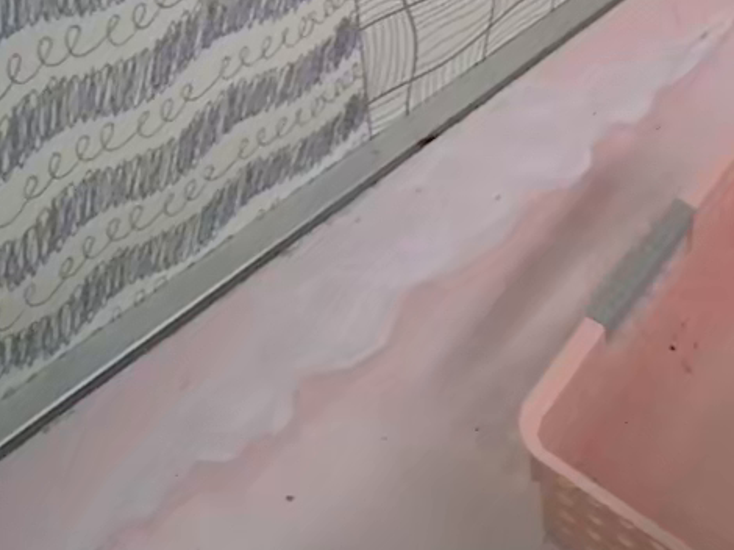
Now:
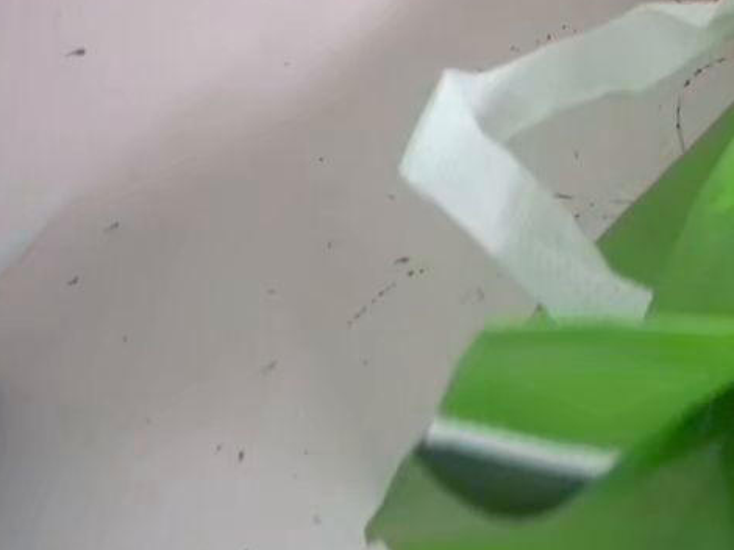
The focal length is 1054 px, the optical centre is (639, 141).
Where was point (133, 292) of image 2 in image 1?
out of view
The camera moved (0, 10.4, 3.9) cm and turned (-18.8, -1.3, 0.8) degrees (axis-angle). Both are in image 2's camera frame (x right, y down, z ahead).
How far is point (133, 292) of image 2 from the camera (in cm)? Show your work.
Same point in image 1: out of view, so can't triangulate
Depth ≈ 39.6 cm
